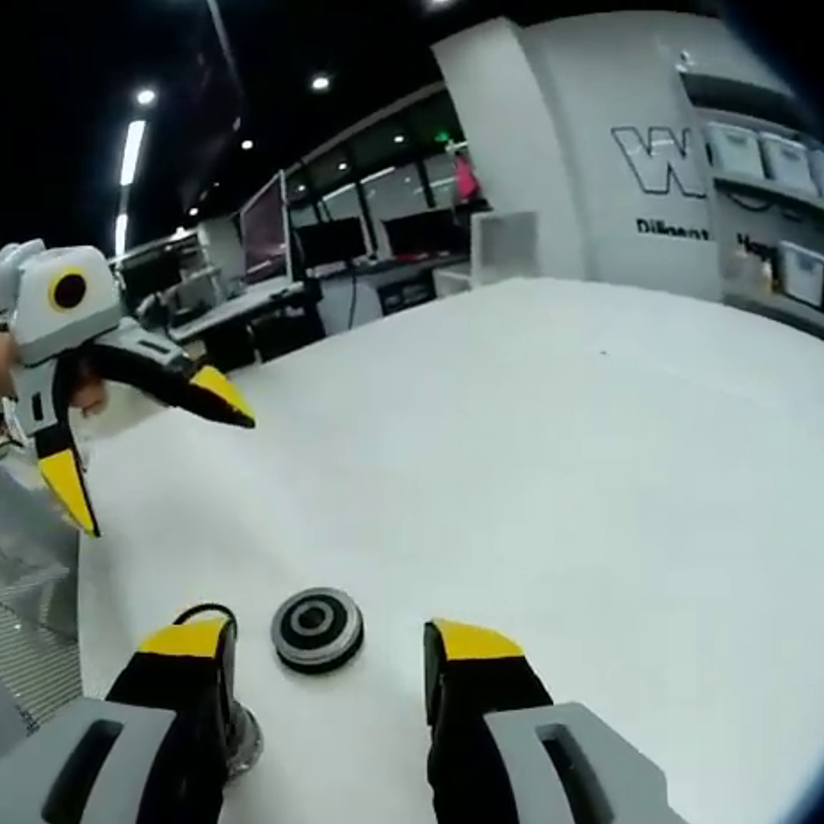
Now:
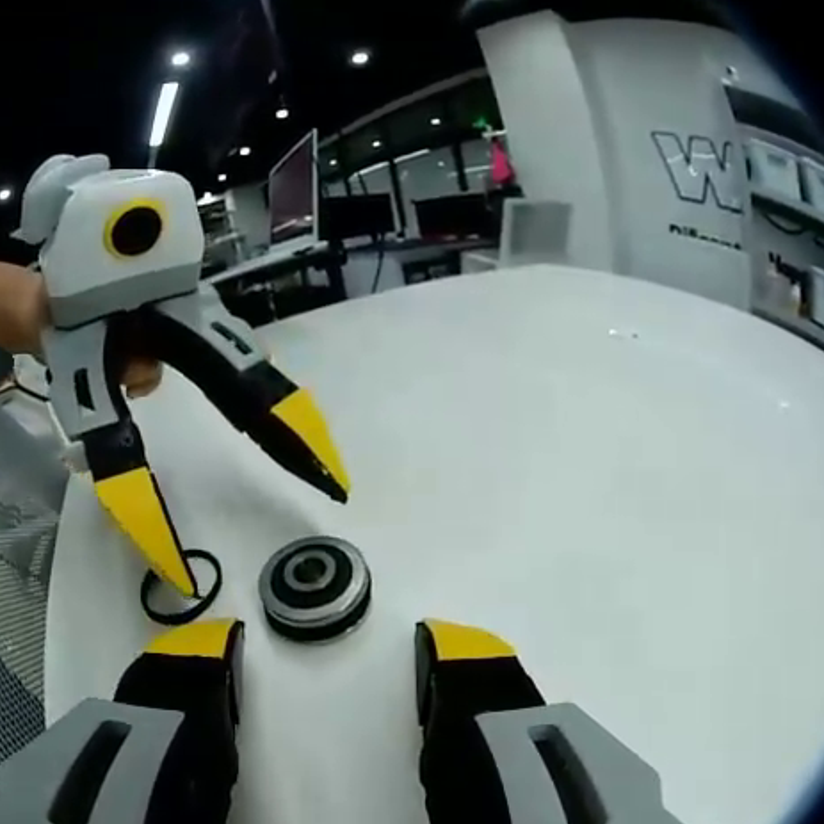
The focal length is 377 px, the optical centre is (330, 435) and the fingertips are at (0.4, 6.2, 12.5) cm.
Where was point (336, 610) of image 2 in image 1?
[337, 648]
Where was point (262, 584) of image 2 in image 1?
[273, 631]
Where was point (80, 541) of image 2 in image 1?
[96, 595]
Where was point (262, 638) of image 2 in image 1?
[276, 674]
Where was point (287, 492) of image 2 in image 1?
[284, 536]
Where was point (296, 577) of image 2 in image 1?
[301, 624]
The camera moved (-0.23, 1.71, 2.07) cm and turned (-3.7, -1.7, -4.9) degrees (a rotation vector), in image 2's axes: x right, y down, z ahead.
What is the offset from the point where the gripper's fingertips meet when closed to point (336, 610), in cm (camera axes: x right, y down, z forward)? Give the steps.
Same point in image 1: (337, 648)
Lens distortion: too large to triangulate
Depth by eye ~ 12.0 cm
Right of the camera ~ 0.2 cm
Down from the camera ~ 6.0 cm
From the fingertips = (right, down, depth) - fingertips = (0.2, 6.0, 12.0) - (0.4, 6.2, 12.5) = (-0.2, -0.2, -0.5) cm
If I closed now, would that point be between the fingertips? yes
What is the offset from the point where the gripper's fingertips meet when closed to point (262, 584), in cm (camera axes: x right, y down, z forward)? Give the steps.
Same point in image 1: (273, 631)
Lens distortion: too large to triangulate
Depth by eye ~ 13.4 cm
Right of the camera ~ -2.6 cm
Down from the camera ~ 5.7 cm
From the fingertips = (right, down, depth) - fingertips = (-2.6, 5.7, 13.4) - (0.4, 6.2, 12.5) = (-3.0, -0.5, 0.9) cm
If I closed now, would that point be between the fingertips? maybe
